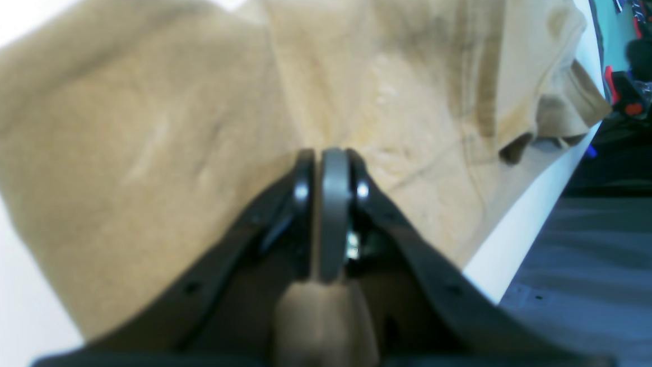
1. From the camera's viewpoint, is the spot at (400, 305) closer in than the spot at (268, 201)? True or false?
True
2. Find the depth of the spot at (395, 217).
8.4 centimeters
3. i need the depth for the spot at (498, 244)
21.9 centimeters
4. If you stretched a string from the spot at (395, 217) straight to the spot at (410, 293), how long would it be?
2.3 centimeters
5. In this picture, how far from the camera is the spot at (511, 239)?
23.2 centimeters
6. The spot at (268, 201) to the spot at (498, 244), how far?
19.5 centimeters
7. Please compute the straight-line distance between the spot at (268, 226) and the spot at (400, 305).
3.9 centimeters
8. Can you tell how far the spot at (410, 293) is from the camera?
6.6 centimeters
